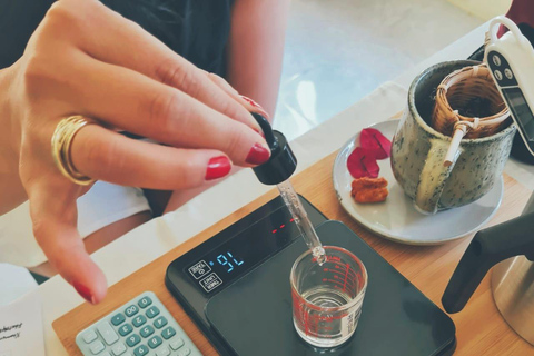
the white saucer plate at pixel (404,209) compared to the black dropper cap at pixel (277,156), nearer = the black dropper cap
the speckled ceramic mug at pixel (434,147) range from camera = 22.0 inches
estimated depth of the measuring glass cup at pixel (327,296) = 23.2 inches
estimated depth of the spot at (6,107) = 20.7 inches
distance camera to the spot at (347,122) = 28.6 inches
